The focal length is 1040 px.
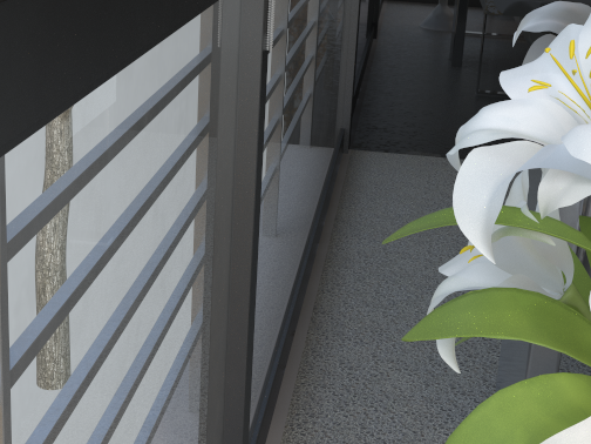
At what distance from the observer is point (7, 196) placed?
67.4 inches

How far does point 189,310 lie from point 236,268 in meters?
0.16

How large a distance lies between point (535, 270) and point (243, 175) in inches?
28.0

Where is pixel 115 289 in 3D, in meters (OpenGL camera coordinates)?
(-0.25, -0.09, -1.45)

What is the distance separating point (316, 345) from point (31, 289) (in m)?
1.05

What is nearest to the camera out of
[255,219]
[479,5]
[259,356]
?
[255,219]

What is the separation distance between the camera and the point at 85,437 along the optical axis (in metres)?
1.43

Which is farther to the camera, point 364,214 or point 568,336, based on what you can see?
point 364,214

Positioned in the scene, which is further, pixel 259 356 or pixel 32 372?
pixel 259 356

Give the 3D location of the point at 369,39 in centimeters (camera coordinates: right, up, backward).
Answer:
(29, 71, -403)

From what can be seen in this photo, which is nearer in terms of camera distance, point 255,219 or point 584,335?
point 584,335

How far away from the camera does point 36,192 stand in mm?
1687

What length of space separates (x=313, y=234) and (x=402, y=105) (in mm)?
1282

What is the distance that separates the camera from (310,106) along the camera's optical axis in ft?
11.7

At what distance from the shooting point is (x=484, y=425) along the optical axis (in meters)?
0.67

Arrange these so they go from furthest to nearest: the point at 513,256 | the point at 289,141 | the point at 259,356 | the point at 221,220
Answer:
the point at 289,141, the point at 259,356, the point at 221,220, the point at 513,256

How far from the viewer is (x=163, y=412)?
7.61 ft

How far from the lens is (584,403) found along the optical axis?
682mm

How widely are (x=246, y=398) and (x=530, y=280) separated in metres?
0.86

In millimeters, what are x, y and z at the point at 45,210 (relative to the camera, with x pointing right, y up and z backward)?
(-750, 35, -3152)

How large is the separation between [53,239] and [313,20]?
5.23 m

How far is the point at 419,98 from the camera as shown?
4083mm

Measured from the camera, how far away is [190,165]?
137 centimetres
